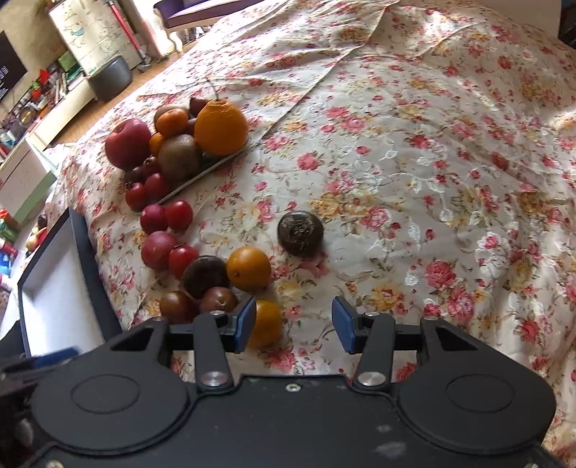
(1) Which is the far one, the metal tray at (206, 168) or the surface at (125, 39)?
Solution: The surface at (125, 39).
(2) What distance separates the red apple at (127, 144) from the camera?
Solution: Approximately 292 millimetres.
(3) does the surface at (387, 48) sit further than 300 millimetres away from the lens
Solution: Yep.
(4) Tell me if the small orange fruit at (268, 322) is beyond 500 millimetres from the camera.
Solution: Nope.
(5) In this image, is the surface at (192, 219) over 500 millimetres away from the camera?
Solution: Nope.
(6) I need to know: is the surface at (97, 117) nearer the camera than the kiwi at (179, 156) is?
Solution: Nope.
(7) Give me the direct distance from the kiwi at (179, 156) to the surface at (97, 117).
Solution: Approximately 2148 millimetres.
